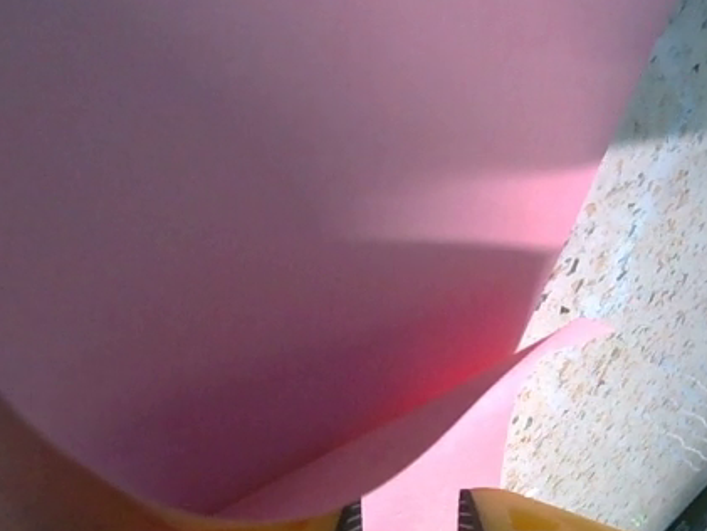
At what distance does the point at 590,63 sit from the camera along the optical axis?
87mm

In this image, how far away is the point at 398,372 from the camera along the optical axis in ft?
0.294

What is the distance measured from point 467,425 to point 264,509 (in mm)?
44

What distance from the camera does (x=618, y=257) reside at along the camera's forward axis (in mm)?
126

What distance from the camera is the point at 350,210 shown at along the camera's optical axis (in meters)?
0.069

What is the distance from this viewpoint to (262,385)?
2.83 inches

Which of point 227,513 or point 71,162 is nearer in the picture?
point 71,162

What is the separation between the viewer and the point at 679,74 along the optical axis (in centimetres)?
10.7

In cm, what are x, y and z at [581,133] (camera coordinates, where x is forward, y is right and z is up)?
(9.4, 3.4, 1.9)

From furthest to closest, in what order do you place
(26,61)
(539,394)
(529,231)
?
(539,394), (529,231), (26,61)

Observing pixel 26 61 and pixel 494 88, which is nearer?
pixel 26 61

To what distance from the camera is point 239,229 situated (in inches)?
2.38

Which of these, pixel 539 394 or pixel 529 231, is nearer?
pixel 529 231

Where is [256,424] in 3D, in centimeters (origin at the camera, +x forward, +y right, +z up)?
(7.4, -1.1, -1.8)

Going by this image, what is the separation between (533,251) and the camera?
0.330ft

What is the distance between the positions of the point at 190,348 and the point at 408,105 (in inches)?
1.28

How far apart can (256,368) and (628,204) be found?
0.080 meters

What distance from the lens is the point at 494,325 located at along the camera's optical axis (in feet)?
0.337

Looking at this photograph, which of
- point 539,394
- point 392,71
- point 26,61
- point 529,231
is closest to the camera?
point 26,61

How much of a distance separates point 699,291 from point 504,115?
0.428 feet

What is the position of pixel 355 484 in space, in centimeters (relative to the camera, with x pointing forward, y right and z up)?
(8.0, 0.0, -2.7)
